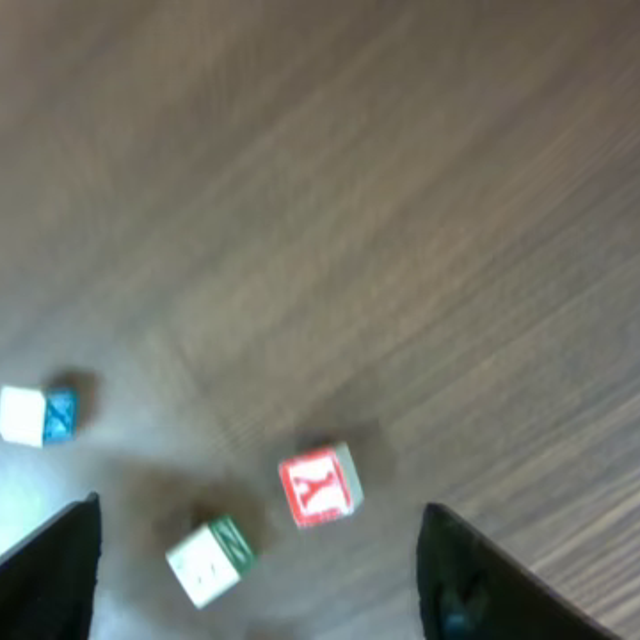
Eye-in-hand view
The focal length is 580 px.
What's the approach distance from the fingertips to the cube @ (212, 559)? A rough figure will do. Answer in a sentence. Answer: Moving straight along its axis, the tool tip reaches the level of the cube @ (212, 559) after 6 inches.
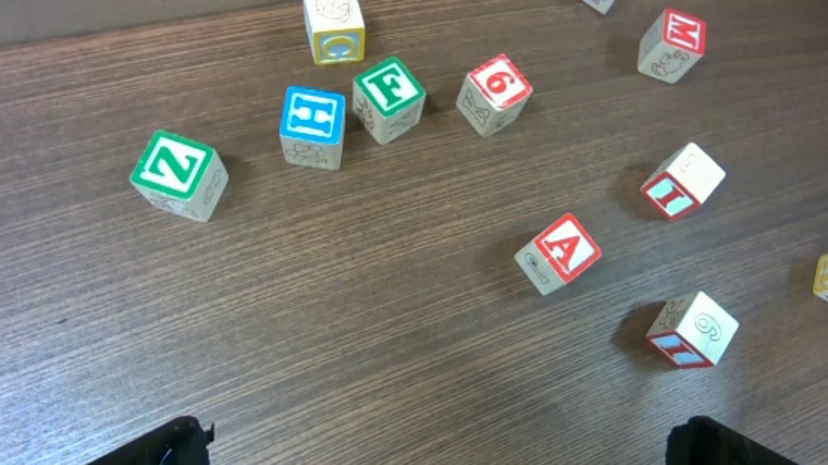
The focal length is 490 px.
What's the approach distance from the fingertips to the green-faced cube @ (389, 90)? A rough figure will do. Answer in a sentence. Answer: Moving straight along its axis, the tool tip reaches the level of the green-faced cube @ (389, 90) after 8 inches.
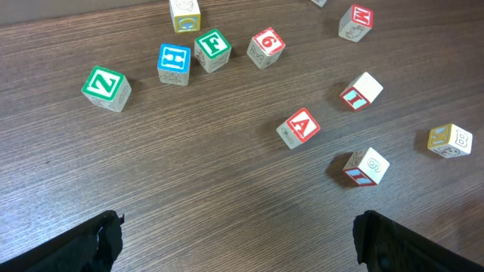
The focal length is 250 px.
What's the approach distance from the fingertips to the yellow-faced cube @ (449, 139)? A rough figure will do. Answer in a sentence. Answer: Moving straight along its axis, the tool tip reaches the level of the yellow-faced cube @ (449, 139) after 7 inches.
